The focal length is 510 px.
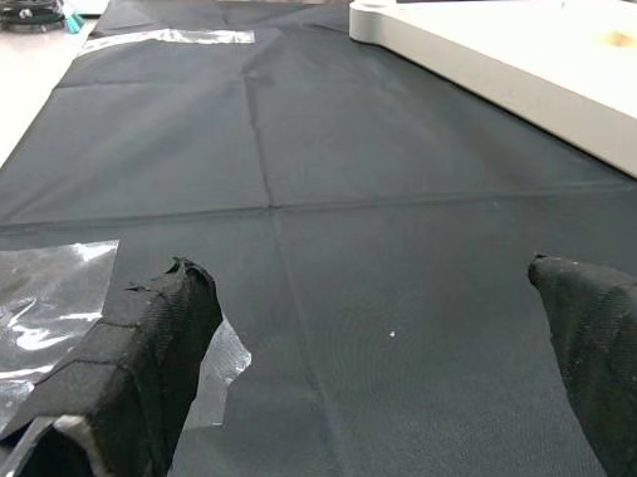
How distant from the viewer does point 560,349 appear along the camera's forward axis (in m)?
0.092

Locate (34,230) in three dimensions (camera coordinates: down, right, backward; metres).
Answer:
(-0.004, -0.133, -0.247)

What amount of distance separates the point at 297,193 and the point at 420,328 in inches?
4.50

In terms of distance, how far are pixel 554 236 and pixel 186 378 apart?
0.753 feet

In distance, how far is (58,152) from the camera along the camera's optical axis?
1.032 feet

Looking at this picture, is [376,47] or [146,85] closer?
[146,85]

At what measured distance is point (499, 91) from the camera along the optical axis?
0.422m

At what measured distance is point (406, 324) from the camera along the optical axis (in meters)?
0.206

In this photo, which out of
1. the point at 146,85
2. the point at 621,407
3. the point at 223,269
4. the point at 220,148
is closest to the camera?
the point at 621,407

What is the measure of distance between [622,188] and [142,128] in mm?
313

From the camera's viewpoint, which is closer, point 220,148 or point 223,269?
point 223,269

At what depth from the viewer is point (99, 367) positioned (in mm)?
67

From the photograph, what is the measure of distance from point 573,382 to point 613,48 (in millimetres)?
513

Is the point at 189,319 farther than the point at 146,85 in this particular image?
No

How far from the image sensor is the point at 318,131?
35.8cm

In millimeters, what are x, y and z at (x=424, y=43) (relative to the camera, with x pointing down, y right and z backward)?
(-193, 105, -500)

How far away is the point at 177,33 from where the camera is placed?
548mm

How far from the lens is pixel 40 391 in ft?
0.210

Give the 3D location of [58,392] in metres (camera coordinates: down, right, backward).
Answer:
(0.019, -0.031, -0.064)

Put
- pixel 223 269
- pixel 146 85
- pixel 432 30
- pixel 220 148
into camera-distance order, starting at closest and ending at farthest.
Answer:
pixel 223 269 < pixel 220 148 < pixel 146 85 < pixel 432 30

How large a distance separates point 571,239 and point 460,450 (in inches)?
5.85

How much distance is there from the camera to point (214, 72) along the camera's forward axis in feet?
1.474
